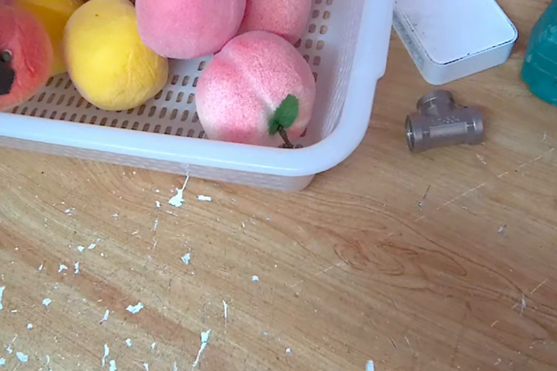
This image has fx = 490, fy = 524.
The longest side of the metal tee fitting is approximately 52 mm.
The span of the metal tee fitting from edge to edge is 37 mm.
Of the two, the red-orange peach and the small white box, the farther is the small white box.
Out of the white basket and the metal tee fitting, closest to the camera is the white basket.
